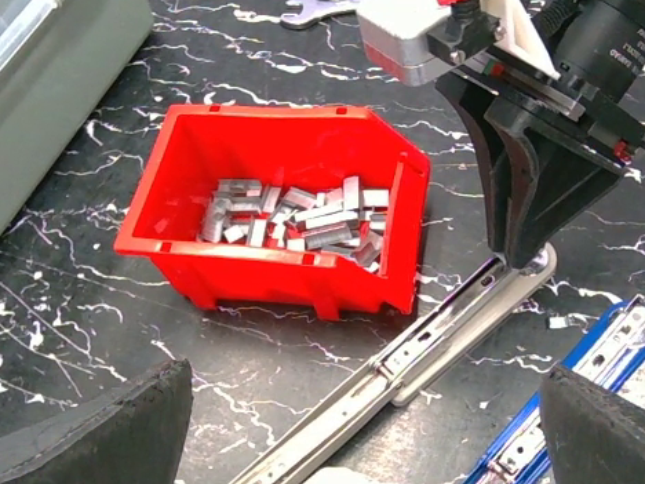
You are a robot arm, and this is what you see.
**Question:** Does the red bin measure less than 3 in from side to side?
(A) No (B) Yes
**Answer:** (A)

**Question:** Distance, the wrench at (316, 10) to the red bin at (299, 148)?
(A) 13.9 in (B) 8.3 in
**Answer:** (B)

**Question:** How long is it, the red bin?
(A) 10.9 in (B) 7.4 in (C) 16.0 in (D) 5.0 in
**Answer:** (B)

